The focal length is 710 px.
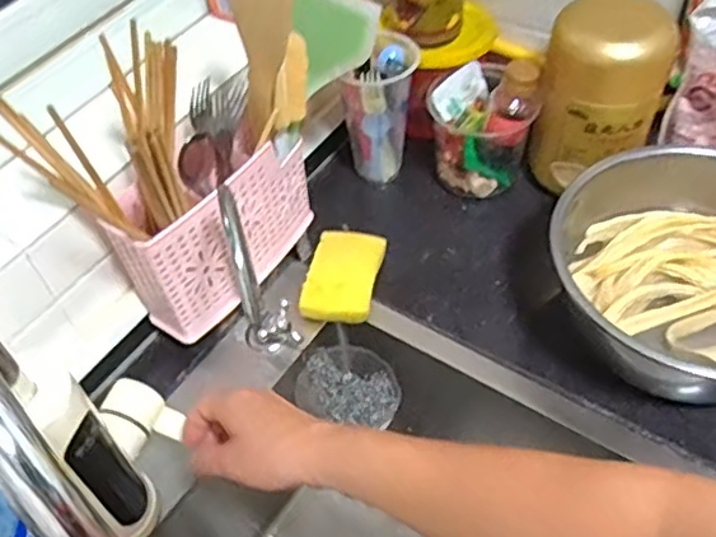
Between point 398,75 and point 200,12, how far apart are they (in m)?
0.213

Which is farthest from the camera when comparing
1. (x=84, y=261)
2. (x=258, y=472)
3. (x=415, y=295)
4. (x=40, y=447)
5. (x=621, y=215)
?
(x=415, y=295)

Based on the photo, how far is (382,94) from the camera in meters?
0.689

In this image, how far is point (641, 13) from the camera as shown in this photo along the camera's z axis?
607 mm

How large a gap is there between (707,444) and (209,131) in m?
0.494

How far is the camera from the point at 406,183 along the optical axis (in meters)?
0.795

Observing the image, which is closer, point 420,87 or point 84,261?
point 84,261

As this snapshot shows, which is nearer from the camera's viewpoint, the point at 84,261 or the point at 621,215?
the point at 84,261

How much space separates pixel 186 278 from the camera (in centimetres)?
58.5

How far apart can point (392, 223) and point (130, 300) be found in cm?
31.8

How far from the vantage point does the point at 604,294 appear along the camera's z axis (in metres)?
0.647

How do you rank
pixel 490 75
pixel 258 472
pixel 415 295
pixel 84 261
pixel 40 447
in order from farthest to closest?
1. pixel 415 295
2. pixel 490 75
3. pixel 84 261
4. pixel 258 472
5. pixel 40 447

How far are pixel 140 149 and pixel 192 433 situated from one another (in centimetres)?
21.8

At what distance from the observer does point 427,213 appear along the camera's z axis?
80.5 cm

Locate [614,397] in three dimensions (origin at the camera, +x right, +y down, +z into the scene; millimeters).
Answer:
(222, 112, 615)

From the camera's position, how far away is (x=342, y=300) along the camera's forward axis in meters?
0.667

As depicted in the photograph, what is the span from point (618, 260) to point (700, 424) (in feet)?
0.518

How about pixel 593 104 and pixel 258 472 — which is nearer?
pixel 258 472

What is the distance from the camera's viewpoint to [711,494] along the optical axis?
0.307m

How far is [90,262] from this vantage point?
23.78 inches

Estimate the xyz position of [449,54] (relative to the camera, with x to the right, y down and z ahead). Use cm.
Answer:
(9.4, -22.0, 73.4)

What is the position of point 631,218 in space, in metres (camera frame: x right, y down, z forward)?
(0.260, -0.048, 0.681)

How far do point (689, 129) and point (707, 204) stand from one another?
0.311 feet
